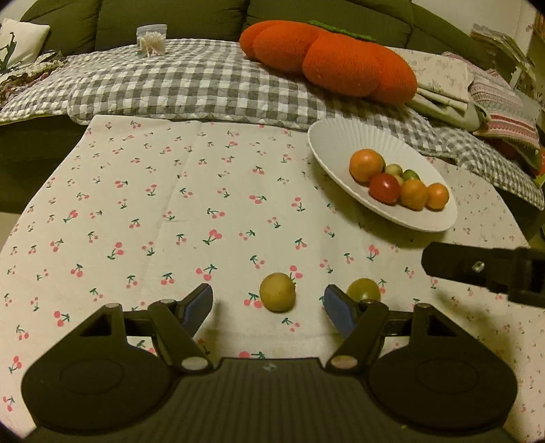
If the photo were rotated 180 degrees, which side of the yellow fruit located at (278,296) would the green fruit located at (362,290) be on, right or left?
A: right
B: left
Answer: B
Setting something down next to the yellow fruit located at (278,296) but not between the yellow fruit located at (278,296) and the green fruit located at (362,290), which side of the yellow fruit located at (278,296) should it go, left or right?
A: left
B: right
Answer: A
